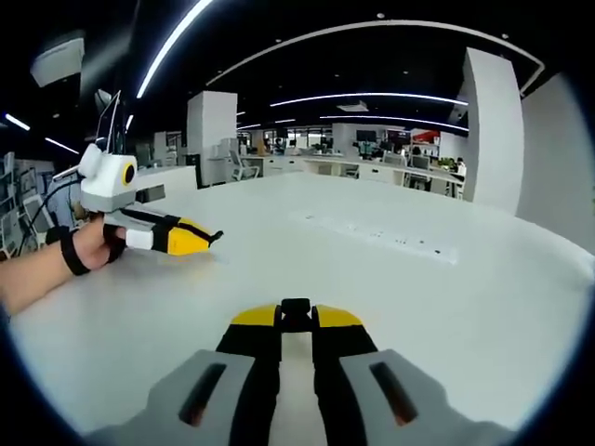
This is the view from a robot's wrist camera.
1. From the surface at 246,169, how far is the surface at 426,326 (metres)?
3.21 meters
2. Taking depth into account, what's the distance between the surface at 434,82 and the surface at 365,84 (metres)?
1.47 meters
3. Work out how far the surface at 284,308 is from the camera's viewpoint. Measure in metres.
0.12 meters
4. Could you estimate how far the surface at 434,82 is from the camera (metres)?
2.23 meters
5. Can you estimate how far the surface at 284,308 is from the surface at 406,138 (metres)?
5.24 meters
